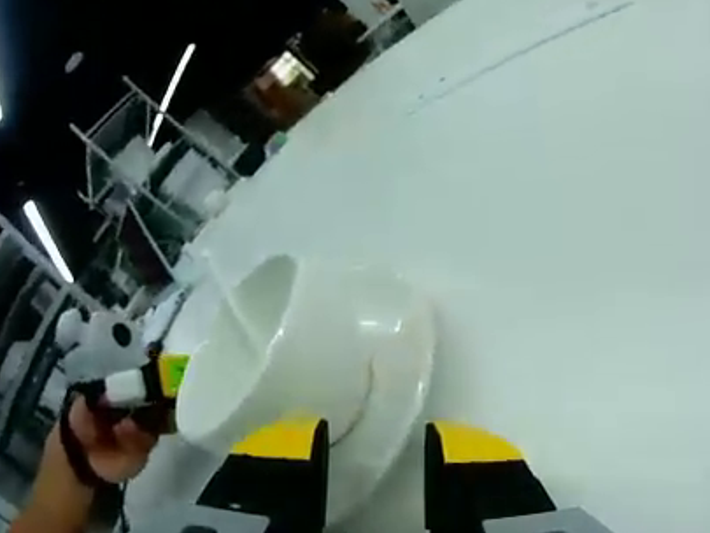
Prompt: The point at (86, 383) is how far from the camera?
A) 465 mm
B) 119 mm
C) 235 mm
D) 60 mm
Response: C)

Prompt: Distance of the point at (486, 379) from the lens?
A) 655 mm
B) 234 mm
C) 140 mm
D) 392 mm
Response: C)

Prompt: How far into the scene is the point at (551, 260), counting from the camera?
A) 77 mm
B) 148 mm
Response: B)

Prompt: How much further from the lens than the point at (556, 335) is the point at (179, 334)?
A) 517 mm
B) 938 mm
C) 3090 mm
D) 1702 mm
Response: A)

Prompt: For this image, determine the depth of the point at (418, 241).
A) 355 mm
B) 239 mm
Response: B)

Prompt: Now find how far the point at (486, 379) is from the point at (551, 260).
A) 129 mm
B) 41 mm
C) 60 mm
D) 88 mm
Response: C)

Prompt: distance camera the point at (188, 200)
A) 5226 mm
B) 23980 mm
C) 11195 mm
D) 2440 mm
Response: D)

